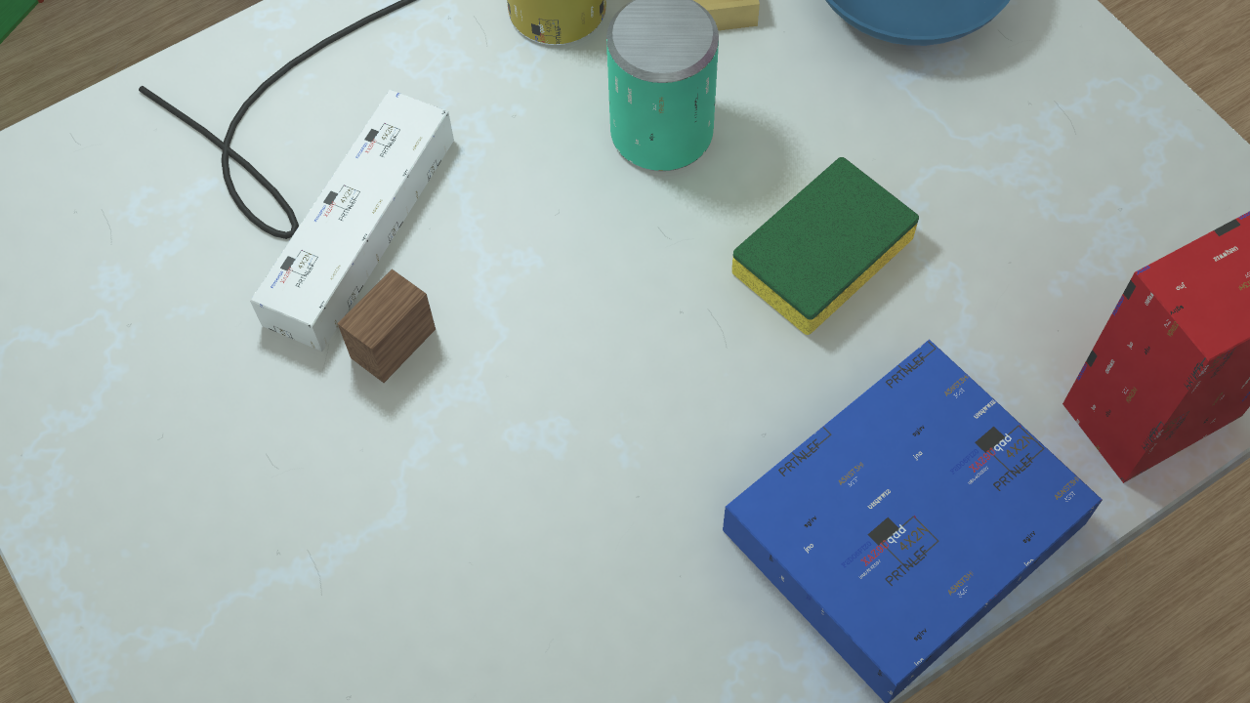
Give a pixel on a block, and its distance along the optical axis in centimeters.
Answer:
(387, 325), 97.7 centimeters

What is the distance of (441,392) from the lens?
100.8cm

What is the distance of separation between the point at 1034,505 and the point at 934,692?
2.973 ft

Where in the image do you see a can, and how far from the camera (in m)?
[662,82], 0.992 m

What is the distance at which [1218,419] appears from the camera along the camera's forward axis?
0.959 meters

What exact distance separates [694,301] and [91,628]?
0.438 meters

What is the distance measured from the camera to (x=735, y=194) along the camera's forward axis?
107.6 centimetres

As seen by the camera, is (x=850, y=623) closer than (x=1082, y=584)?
Yes

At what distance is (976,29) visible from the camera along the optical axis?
3.598 ft

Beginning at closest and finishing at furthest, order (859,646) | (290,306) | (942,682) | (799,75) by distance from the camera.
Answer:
(859,646)
(290,306)
(799,75)
(942,682)

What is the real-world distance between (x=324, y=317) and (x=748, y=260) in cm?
28.3

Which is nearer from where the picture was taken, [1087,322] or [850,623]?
[850,623]

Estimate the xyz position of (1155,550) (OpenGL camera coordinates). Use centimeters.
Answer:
(63.9, -23.9, -184.3)

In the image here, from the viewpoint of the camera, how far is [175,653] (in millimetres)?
929

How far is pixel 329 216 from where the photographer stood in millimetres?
1031

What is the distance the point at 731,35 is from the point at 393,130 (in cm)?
26.7

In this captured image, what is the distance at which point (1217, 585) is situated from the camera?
71.69 inches

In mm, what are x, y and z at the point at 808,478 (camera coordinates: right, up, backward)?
(111, -77, -930)

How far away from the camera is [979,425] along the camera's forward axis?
3.100 feet
